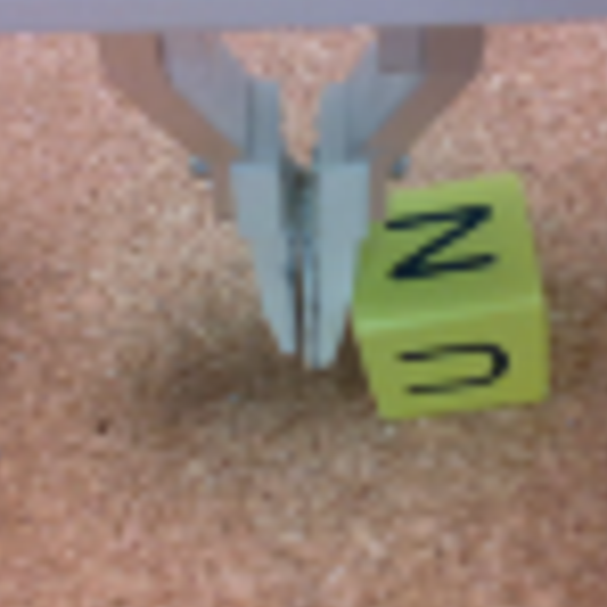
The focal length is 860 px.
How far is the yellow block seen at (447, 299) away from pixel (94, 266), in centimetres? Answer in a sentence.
distance from the yellow block seen at (447, 299) to pixel (94, 266) is roughly 9.3cm
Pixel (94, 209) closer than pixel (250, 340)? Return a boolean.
False
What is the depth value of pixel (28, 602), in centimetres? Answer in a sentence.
The estimated depth of pixel (28, 602) from the camera is 18.0cm.
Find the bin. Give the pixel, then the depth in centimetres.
No bin in view, so I can't say.
